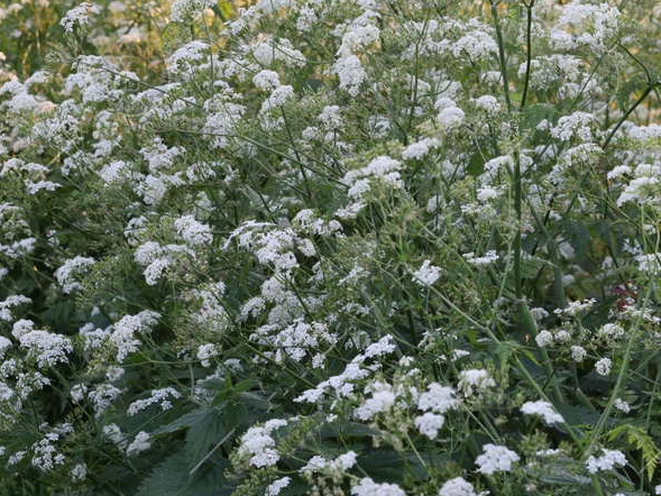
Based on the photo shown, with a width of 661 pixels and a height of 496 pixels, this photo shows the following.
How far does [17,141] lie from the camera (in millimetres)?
3835

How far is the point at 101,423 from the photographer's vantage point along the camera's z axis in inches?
127

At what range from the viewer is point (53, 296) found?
3.65 m

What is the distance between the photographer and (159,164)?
3.45 metres

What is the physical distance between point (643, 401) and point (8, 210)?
1.65 m

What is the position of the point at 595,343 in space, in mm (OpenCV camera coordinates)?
(521, 189, 2714)

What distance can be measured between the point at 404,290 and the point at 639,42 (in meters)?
1.30

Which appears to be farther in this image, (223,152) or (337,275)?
(223,152)

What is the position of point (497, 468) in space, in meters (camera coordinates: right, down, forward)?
(0.26, 0.34, 2.15)

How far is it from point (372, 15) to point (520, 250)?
749 millimetres

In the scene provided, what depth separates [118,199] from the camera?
3.48 metres

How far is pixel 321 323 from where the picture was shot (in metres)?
2.85

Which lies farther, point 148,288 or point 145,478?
point 148,288

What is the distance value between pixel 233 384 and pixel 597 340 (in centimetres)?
79

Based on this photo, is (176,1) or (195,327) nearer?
(195,327)

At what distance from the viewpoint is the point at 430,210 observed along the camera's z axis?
10.2 ft

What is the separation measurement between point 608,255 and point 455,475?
1.49 m

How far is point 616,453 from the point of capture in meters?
2.16

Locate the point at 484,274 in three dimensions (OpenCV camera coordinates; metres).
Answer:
(0.31, 0.05, 2.83)

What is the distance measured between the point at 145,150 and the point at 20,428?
780 millimetres

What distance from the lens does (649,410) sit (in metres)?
2.61
